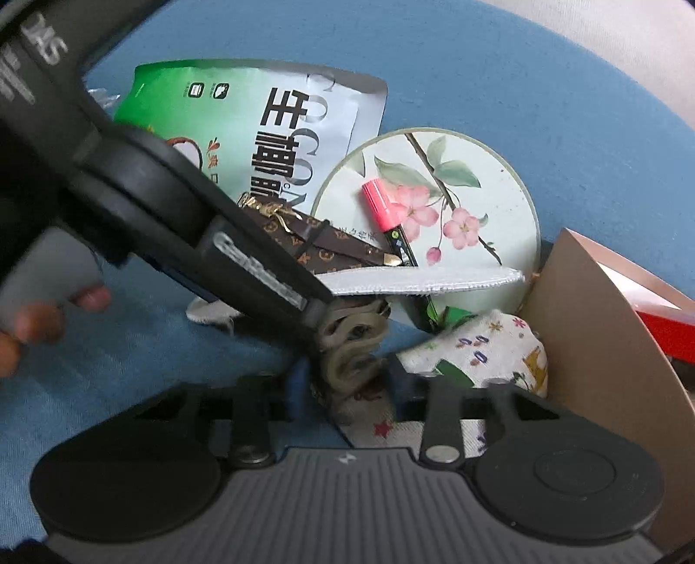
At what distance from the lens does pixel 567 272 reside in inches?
7.19

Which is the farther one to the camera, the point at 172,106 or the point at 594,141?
the point at 172,106

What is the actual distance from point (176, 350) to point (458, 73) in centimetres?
30.2

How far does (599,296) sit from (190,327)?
9.57 inches

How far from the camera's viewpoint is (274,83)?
0.237 meters

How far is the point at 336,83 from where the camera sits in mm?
229

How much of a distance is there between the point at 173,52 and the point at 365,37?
0.239 meters

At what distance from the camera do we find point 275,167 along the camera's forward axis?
0.872 feet

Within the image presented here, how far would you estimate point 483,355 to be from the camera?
0.158 meters

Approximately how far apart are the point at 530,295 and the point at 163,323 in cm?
27.6

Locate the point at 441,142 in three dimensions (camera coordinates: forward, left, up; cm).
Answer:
(23.2, -7.1, 11.7)

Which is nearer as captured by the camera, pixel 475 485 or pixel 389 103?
pixel 475 485

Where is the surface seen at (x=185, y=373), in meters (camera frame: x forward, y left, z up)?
(0.160, 0.093, -0.048)

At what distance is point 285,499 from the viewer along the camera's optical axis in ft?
0.147

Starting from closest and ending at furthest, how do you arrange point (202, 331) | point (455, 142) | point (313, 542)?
point (313, 542)
point (202, 331)
point (455, 142)

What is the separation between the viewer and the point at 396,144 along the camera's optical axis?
242mm

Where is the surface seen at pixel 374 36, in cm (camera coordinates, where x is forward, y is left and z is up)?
(23.1, -2.1, 23.2)

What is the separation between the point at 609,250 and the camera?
0.198m

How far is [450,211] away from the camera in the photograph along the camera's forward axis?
24.6 cm

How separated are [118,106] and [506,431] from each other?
0.432 metres

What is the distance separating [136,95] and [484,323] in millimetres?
391

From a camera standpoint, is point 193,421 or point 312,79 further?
point 312,79

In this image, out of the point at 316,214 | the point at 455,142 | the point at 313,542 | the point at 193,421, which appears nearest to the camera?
the point at 313,542
